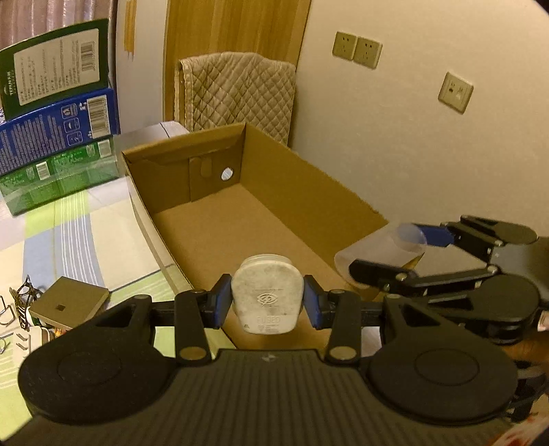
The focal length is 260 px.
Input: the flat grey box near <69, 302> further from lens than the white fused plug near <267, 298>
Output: yep
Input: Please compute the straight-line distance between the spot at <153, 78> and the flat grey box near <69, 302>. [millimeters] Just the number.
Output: 667
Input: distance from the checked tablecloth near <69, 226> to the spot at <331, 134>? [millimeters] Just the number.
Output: 822
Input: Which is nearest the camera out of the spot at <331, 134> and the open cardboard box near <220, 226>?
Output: open cardboard box near <220, 226>
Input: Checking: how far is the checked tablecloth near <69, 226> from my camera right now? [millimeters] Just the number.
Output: 340
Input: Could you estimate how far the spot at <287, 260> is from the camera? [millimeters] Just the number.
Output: 146
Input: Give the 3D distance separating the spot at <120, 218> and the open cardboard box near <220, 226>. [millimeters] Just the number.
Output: 174
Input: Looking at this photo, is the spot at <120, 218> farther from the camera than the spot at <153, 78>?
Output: nope
